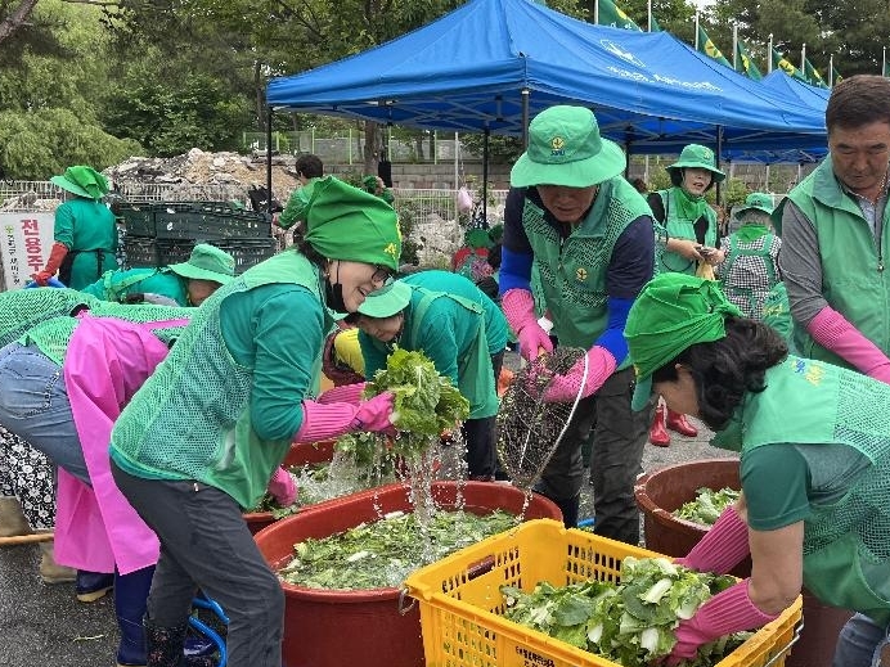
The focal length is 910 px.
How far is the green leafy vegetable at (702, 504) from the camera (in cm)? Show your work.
Edge pixels: (672, 513), (739, 492)
Physical size ≈ 24.9 cm
Size in pixels = sqrt((739 - 672)^2 + (513 - 492)^2) = 70 px
Depth = focal length * physical size / size in pixels = 910 * 24.9 / 70 = 323.7 cm
